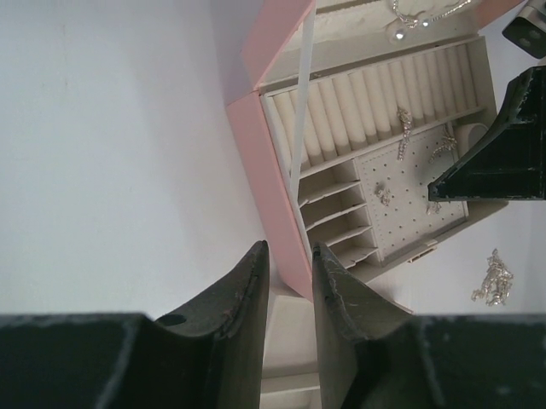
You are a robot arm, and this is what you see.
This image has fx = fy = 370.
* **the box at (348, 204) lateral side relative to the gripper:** Right
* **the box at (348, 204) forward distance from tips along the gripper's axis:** 4.4 in
